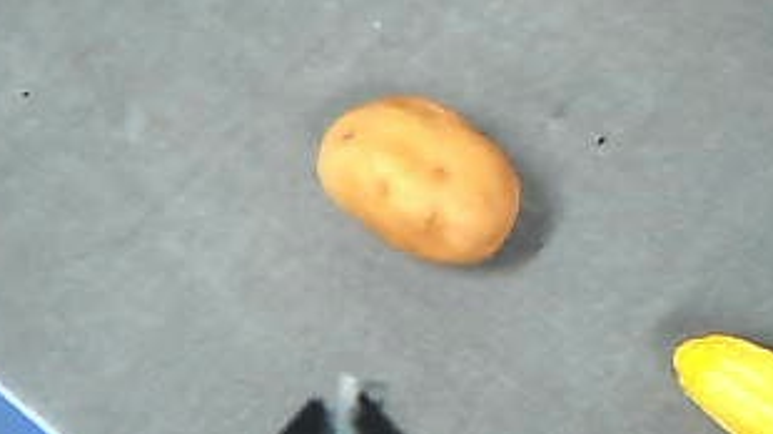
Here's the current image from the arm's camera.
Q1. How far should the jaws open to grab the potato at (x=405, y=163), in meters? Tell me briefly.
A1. The potato at (x=405, y=163) measures 0.060 metres across.

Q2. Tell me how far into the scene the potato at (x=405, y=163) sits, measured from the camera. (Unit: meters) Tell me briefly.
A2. The range from the camera to the potato at (x=405, y=163) is 0.462 metres.

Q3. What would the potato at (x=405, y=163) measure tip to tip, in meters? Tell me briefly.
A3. End to end, the potato at (x=405, y=163) spans about 0.087 metres.

